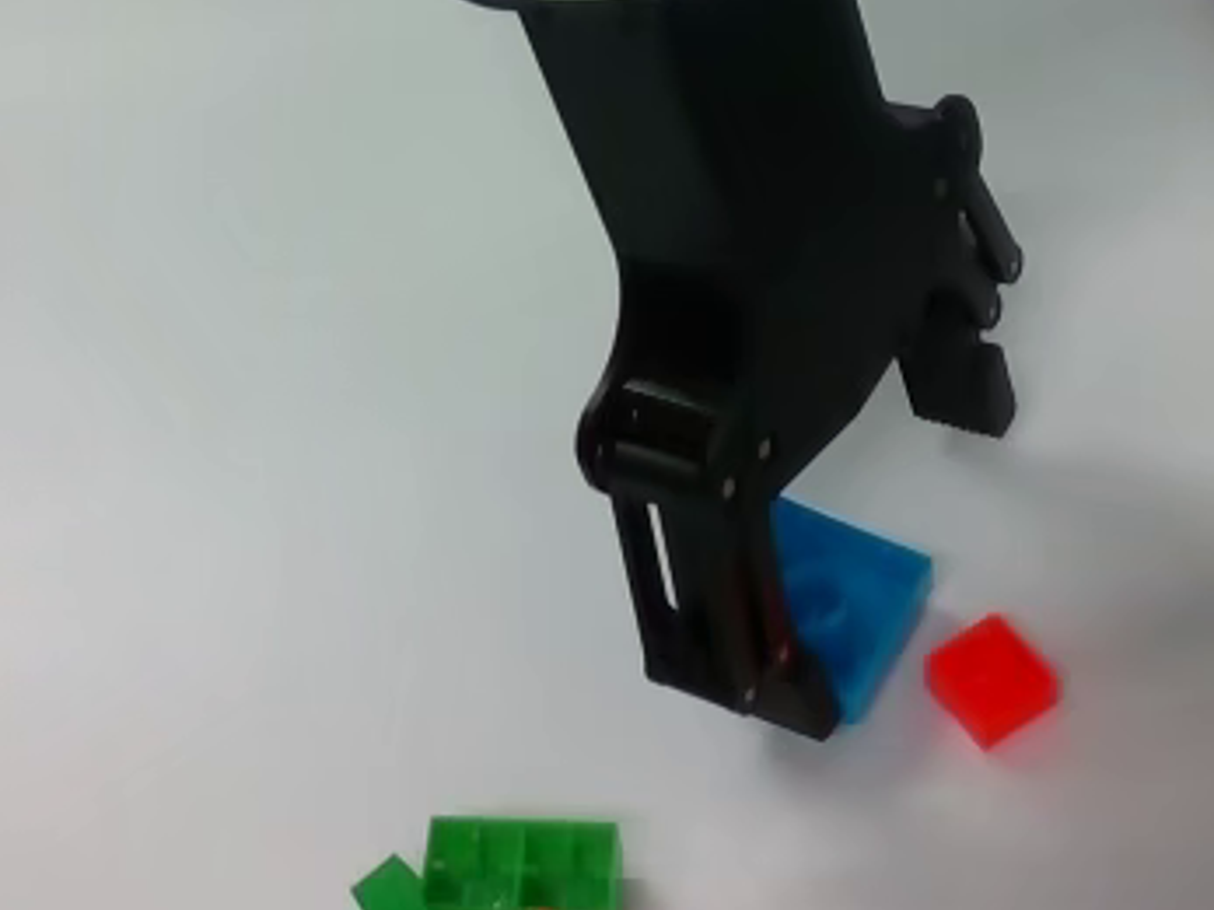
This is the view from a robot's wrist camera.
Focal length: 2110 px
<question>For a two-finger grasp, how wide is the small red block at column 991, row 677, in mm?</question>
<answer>~17 mm</answer>
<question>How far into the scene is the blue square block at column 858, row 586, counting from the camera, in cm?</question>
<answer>~36.9 cm</answer>
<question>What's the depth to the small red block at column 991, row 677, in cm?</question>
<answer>~35.4 cm</answer>
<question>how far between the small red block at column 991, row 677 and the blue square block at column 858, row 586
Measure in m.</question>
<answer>~0.027 m</answer>
